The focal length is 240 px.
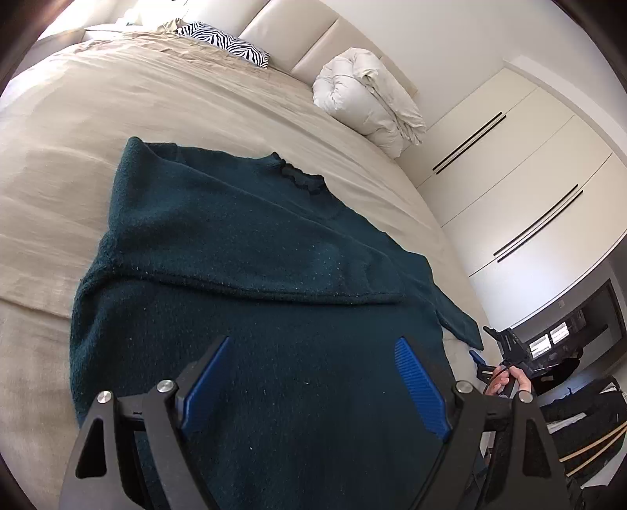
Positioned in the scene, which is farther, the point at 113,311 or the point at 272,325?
the point at 272,325

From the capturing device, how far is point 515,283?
4.222 ft

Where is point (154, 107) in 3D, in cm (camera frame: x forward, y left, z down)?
(23.8, 23.5, -24.0)

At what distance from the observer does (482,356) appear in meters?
0.542

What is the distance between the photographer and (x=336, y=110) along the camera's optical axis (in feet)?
3.445

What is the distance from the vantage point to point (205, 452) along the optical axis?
0.323 feet

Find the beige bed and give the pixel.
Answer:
[78, 156]

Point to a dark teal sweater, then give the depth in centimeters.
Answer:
(250,274), 19.7 centimeters

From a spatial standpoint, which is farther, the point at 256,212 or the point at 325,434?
the point at 256,212

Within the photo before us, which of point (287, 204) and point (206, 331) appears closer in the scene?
point (206, 331)

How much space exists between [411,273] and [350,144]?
64.3cm

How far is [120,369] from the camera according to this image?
9.6 cm

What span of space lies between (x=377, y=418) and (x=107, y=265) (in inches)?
10.37

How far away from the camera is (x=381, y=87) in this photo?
3.104 ft

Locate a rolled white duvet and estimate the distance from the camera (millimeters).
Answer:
[368, 93], 981 millimeters

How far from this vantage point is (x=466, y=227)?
1.689 m

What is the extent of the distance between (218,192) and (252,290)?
11.0 centimetres

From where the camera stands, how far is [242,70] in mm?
694

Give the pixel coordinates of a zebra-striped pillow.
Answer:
(223, 42)

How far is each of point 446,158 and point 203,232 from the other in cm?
240.8

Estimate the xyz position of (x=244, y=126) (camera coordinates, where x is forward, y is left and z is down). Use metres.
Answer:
(0.376, 0.126, -0.262)

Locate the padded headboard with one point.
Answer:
(297, 35)
